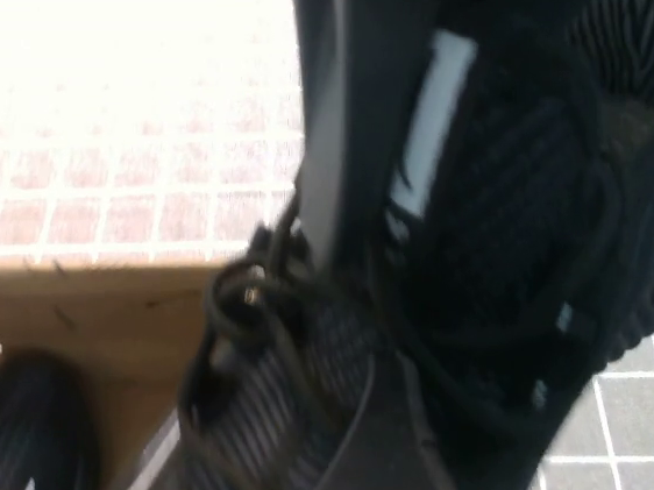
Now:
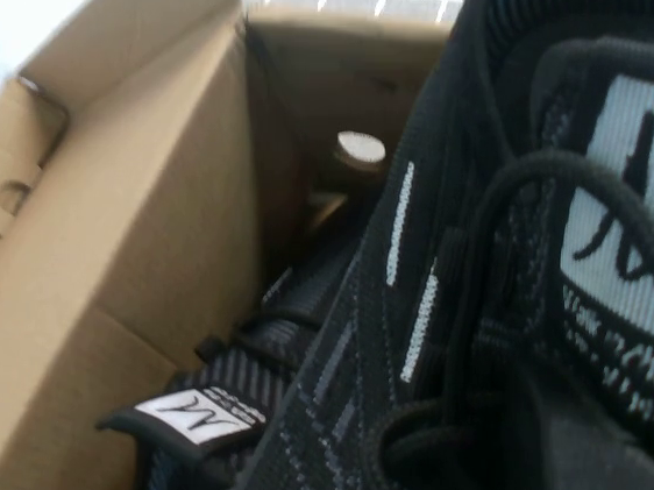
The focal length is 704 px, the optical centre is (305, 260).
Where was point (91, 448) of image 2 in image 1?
out of view
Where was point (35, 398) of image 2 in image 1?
out of view
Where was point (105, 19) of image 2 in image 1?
out of view
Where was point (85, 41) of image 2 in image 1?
out of view
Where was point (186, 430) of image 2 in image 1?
out of view
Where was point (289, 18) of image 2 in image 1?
out of view
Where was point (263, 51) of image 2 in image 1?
out of view
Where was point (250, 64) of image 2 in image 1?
out of view
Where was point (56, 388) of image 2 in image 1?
out of view
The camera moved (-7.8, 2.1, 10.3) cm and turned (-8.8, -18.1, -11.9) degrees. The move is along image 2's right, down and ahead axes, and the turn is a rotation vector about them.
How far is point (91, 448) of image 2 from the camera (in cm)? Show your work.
Same point in image 1: out of view, so can't triangulate
Depth ≈ 25.1 cm
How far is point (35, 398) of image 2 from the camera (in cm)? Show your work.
Same point in image 1: out of view, so can't triangulate
Depth ≈ 23.6 cm
